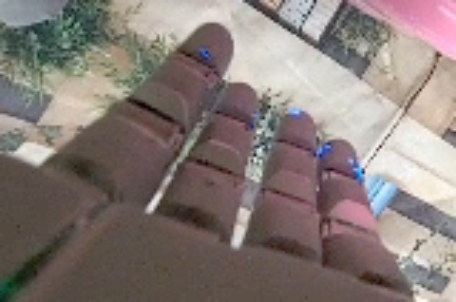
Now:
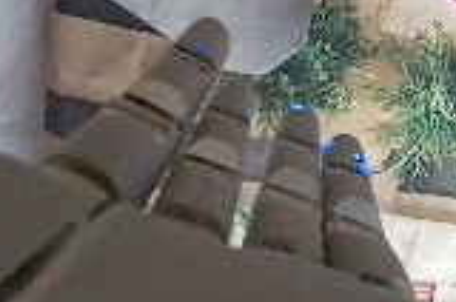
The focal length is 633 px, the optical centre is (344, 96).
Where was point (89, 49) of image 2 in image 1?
out of view
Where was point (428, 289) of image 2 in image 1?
hidden
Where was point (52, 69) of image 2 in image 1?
out of view
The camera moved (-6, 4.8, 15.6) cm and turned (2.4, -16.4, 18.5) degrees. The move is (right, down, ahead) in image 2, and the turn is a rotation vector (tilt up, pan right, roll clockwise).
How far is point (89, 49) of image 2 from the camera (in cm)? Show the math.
Same point in image 1: out of view, so can't triangulate
Depth by eye ~ 43.0 cm
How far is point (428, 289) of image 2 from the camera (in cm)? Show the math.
Same point in image 1: hidden, so can't triangulate
Depth by eye ~ 53.1 cm
